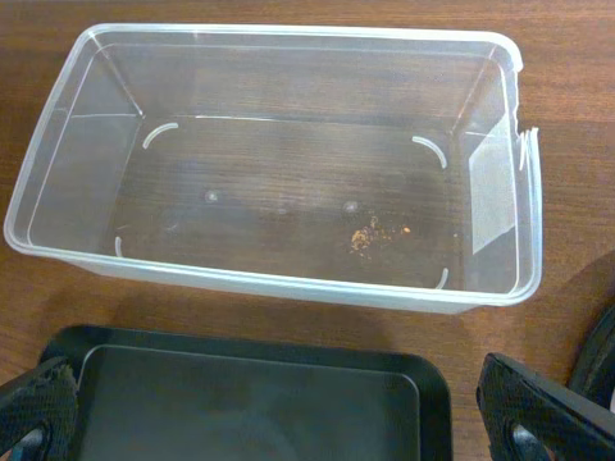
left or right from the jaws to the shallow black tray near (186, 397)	Left.
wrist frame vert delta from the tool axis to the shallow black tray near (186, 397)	Down: 17 cm.
